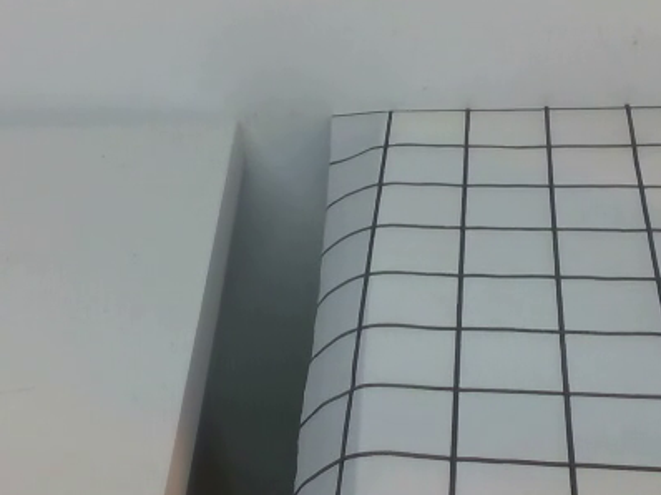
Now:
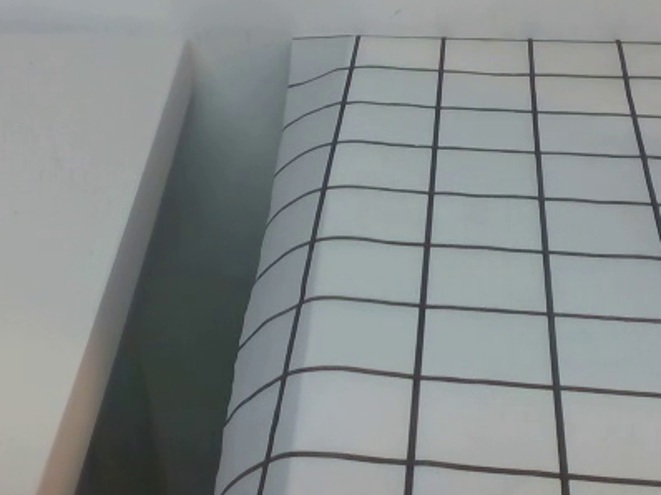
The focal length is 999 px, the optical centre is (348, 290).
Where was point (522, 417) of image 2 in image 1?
[543, 494]
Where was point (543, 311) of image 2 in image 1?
[560, 391]
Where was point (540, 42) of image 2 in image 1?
[556, 110]
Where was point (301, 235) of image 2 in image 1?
[349, 321]
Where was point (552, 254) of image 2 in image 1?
[567, 334]
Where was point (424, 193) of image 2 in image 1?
[454, 276]
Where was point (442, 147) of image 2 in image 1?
[469, 227]
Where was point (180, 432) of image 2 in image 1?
[244, 454]
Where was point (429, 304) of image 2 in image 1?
[461, 388]
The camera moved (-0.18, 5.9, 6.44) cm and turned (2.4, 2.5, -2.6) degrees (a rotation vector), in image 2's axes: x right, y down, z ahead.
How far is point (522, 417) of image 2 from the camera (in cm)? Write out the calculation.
Match in image 1: (543, 494)
Lens distortion: small
Without the rotation = (543, 494) rotated by (-2.4, -2.5, 2.6) degrees = (489, 544)
Disparity in y = 544 - 417 = 127 px
Pixels from centre = 544 - 290 = 254 px
Depth = (focal length * move down - pixels from centre * move ahead) / disparity = (999 * 5.9 - 254 * 6.44) / 127 = (5894.1 - 1635.76) / 127 = 4258.34 / 127 = 33.5 cm
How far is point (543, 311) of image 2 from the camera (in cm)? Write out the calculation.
Match in image 1: (560, 391)
Lens distortion: small
Without the rotation = (560, 391) rotated by (-2.4, -2.5, 2.6) degrees = (510, 441)
Disparity in y = 441 - 311 = 130 px
Pixels from centre = 441 - 290 = 151 px
Depth = (focal length * move down - pixels from centre * move ahead) / disparity = (999 * 5.9 - 151 * 6.44) / 130 = (5894.1 - 972.44) / 130 = 4921.66 / 130 = 37.9 cm
